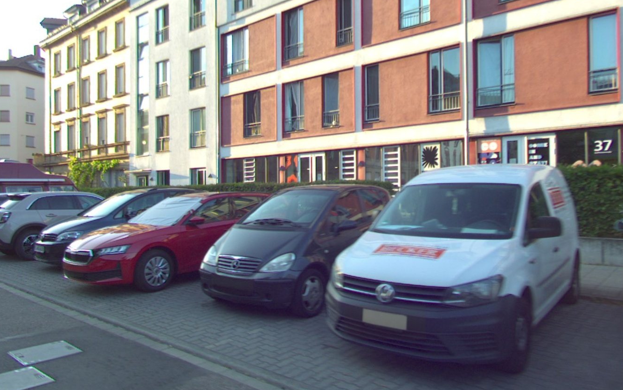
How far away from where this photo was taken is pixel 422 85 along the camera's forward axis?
18183 mm

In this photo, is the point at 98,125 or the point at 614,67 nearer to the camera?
the point at 614,67

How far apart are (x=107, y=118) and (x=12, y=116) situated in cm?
2802

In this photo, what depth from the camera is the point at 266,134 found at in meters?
24.0

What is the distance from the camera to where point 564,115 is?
49.0 ft

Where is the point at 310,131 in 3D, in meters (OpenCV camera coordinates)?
(-0.03, -2.93, 21.99)

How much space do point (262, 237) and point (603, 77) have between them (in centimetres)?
1338

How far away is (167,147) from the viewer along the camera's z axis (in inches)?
1184

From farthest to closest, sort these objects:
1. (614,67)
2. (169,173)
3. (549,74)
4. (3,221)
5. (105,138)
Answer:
(105,138) → (169,173) → (549,74) → (614,67) → (3,221)

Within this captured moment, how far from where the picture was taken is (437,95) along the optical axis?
17.9 m

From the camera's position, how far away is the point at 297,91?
2272 cm

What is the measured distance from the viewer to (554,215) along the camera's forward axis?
433cm

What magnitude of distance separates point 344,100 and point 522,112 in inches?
299

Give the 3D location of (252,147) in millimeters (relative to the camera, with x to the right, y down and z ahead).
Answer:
(-3136, -2442, 24681)

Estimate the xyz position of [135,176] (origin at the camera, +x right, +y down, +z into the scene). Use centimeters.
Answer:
(-1230, -128, 3250)

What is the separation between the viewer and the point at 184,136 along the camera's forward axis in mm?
28562

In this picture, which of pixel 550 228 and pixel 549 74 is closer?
pixel 550 228

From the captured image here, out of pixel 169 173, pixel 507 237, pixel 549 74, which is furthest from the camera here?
pixel 169 173

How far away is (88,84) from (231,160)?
19381 millimetres

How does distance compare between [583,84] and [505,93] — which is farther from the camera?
[505,93]

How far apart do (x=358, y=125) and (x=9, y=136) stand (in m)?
51.7

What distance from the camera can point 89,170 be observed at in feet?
122

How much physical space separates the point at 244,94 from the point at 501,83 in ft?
44.9
